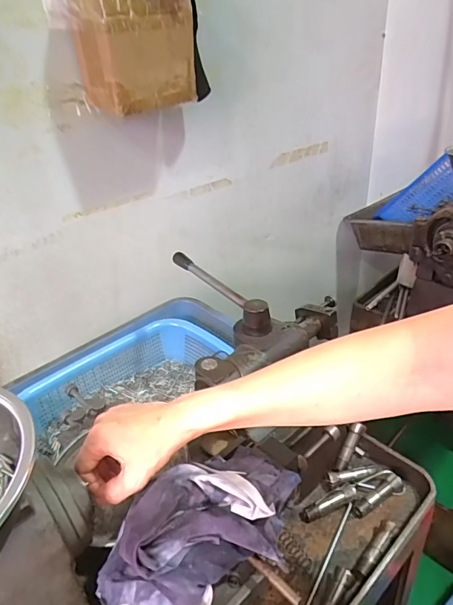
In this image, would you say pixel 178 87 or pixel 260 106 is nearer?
pixel 178 87

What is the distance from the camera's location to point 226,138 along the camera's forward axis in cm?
90.7

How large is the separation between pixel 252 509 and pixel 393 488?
34.8cm

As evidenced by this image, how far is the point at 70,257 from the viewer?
2.499 feet

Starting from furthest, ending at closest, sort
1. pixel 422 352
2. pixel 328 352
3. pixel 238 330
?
pixel 238 330
pixel 328 352
pixel 422 352

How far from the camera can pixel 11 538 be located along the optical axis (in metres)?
0.29

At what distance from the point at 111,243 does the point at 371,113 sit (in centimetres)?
101.2

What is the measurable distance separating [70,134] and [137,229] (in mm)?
213

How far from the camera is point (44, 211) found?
0.69 metres

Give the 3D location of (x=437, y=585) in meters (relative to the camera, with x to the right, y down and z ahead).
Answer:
(0.531, 0.711, 1.075)

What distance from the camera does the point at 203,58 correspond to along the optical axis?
89.6 cm

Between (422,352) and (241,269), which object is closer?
(422,352)

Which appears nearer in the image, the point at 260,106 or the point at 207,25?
the point at 207,25

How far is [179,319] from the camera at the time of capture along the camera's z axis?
2.577 ft

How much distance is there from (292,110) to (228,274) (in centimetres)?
49.2

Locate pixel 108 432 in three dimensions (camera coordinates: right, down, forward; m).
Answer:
(-0.104, 0.114, 0.364)

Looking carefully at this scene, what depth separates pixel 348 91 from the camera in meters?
1.18

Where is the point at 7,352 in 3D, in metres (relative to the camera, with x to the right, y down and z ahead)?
(-0.394, 0.091, 0.739)

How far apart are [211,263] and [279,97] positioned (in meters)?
0.47

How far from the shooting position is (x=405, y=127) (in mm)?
1657

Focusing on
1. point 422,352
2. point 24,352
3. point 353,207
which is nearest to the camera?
point 422,352

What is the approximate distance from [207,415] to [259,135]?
3.250 ft

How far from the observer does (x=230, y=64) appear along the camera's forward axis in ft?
2.97
